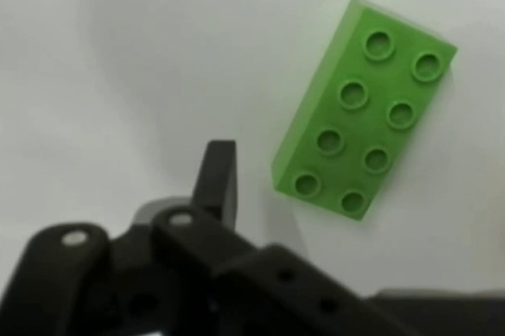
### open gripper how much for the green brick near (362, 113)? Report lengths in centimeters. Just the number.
3.6

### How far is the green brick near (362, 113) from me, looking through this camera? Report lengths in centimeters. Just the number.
17.9

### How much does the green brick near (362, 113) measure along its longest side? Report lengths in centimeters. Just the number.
6.5

